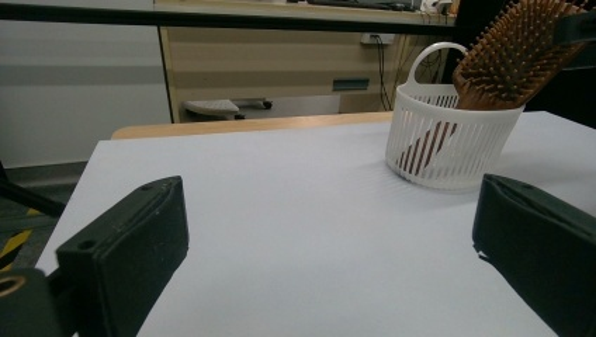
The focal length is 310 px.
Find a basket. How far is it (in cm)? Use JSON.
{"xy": [450, 138], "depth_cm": 30.2}
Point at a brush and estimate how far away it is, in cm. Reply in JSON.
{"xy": [516, 54], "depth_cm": 30.4}
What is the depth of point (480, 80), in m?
0.319
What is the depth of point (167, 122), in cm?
136.4
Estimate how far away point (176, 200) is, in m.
0.085
